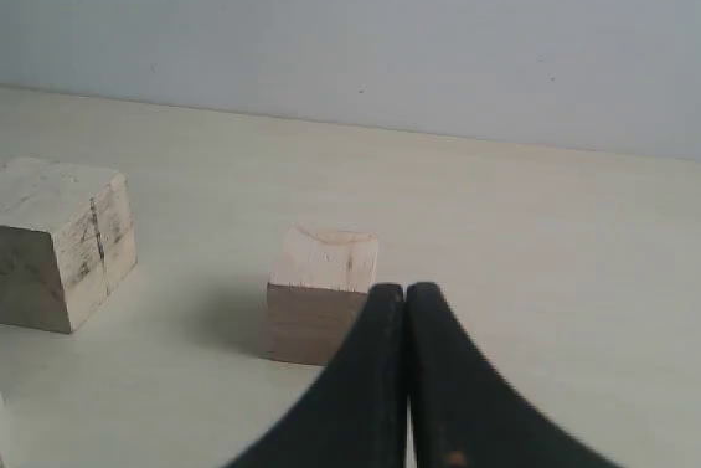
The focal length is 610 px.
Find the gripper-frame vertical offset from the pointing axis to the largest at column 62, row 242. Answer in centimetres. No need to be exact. 10 cm down
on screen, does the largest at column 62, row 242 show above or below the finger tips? above
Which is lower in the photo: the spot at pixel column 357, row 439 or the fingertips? the spot at pixel column 357, row 439
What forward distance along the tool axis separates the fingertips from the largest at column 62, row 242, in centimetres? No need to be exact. 23 cm
